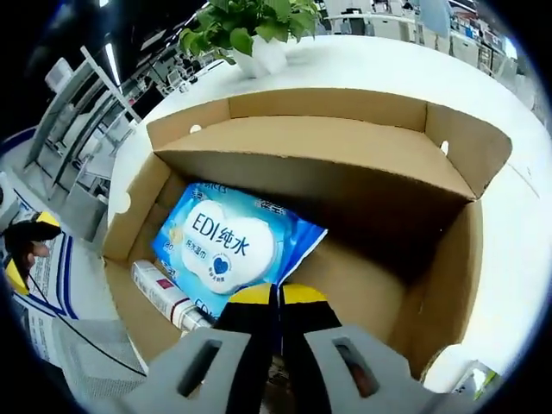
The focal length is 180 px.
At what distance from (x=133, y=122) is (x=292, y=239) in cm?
135.2

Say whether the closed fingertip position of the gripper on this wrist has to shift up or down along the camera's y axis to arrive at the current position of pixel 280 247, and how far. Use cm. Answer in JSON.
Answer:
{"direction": "up", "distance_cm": 2.3}

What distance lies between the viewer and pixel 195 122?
22.8 centimetres

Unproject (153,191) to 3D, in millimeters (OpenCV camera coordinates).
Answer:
(-155, -16, 191)

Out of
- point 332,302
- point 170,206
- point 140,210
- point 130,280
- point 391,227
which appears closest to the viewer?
point 391,227

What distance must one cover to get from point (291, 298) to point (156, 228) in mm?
203

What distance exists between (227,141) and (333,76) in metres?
0.310

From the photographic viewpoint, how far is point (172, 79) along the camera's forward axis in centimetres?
349.9

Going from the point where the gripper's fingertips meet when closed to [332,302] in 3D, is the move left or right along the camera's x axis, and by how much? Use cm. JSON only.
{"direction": "right", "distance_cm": 3.2}

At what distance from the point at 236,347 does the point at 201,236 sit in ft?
0.423

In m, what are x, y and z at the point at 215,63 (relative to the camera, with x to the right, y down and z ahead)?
(-0.447, -1.022, 0.970)

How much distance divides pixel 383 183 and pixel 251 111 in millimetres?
244

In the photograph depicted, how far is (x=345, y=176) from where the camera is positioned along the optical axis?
0.271ft

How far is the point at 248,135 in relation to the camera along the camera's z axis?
0.143 m

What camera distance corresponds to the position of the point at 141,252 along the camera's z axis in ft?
0.607

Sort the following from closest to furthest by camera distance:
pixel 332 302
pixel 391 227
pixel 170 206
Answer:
pixel 391 227 < pixel 332 302 < pixel 170 206

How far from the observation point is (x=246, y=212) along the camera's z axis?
15.8 centimetres

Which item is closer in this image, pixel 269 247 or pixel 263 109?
pixel 269 247

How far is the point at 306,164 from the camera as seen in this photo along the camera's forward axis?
8.9 cm

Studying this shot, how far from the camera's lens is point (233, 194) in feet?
0.552

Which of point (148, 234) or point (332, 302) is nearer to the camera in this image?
point (332, 302)

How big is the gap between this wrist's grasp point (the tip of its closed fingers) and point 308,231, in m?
0.039

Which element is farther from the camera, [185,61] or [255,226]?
[185,61]

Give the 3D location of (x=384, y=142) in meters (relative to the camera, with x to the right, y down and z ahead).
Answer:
(0.074, -0.042, 0.104)

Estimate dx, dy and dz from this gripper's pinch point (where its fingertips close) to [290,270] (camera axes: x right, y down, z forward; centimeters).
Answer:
(-0.3, -1.2, -1.6)

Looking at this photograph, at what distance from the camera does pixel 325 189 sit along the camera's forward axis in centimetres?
10.0

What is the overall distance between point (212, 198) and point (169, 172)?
0.285 ft
